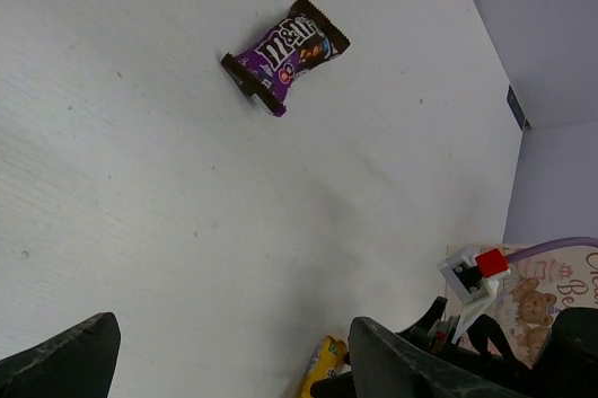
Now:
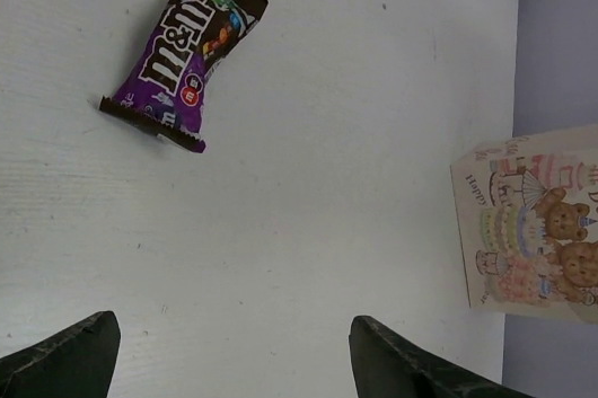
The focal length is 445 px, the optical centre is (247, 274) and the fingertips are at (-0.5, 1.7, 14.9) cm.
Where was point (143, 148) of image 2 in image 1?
[238, 104]
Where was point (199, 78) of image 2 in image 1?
[293, 69]
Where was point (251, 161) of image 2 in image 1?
[304, 154]
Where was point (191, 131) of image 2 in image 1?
[278, 98]
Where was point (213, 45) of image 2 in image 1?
[307, 54]
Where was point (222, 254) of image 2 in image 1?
[265, 209]
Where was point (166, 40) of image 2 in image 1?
[280, 35]
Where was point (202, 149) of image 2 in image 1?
[281, 113]
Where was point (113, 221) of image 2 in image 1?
[202, 140]
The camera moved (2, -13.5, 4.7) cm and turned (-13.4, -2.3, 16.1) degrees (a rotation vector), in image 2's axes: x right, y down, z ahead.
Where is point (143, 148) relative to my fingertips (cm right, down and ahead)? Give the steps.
Same point in image 1: (238, 104)
Lens distortion: small
Without the rotation = (238, 104) rotated by (13.4, 2.3, -16.1) degrees = (187, -19)
Disparity in y = -19 − 148 = -167 px
Pixels from centre = -19 − 274 = -293 px
Depth = (focal length × move down − pixels from centre × move ahead) ÷ disparity = (445 × (-13.5) − (-293) × 4.7) ÷ (-167) = (-6007.5 − (-1377.1)) ÷ (-167) = -4630.4 ÷ (-167) = 27.7 cm
Right of the camera = (x − centre x) × depth ÷ focal length = (143 − 247) × 27.7 ÷ 445 = -6.5 cm
Down from the camera = (y − centre y) × depth ÷ focal length = (148 − 274) × 27.7 ÷ 445 = -7.8 cm
Offset = (right, down, depth) − fingertips = (-6.5, -7.8, 27.7) − (-0.5, 1.7, 14.9) = (-6.0, -9.5, 12.8) cm
Between the fingers? no
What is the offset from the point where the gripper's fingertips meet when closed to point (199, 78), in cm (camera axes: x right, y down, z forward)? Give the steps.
Same point in image 1: (293, 69)
Lens distortion: small
Without the rotation = (293, 69) rotated by (13.4, 2.3, -16.1) degrees = (235, -83)
Disparity in y = -83 − 78 = -161 px
Pixels from centre = -83 − 274 = -357 px
Depth = (focal length × move down − pixels from centre × move ahead) ÷ disparity = (445 × (-13.5) − (-357) × 4.7) ÷ (-161) = (-6007.5 − (-1677.9)) ÷ (-161) = -4329.6 ÷ (-161) = 26.9 cm
Right of the camera ≈ -2.9 cm
Down from the camera ≈ -12.0 cm
Offset = (right, down, depth) − fingertips = (-2.9, -12.0, 26.9) − (-0.5, 1.7, 14.9) = (-2.4, -13.7, 12.0) cm
Between the fingers? no
